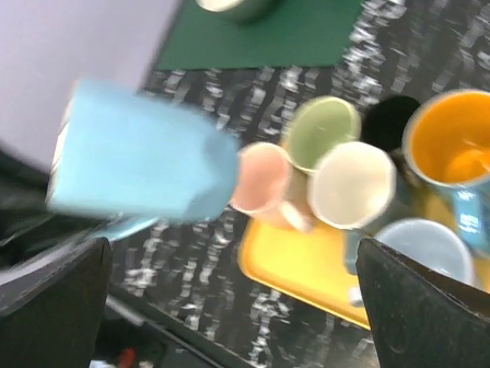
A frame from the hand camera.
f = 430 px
Which side edge of the frame is the mug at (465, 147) closest to: right or left?
Right.
Should a hand pushing the mug toward the gripper rest on its left side, camera's view?
No.
